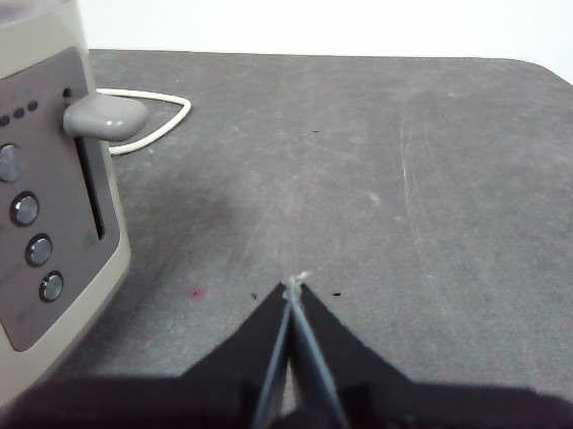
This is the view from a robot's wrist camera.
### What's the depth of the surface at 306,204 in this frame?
Approximately 374 millimeters.

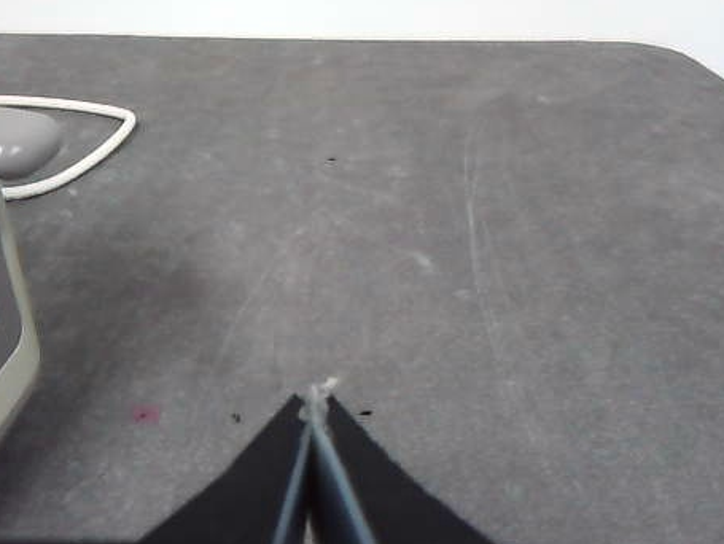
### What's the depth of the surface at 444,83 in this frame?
Approximately 628 millimeters.

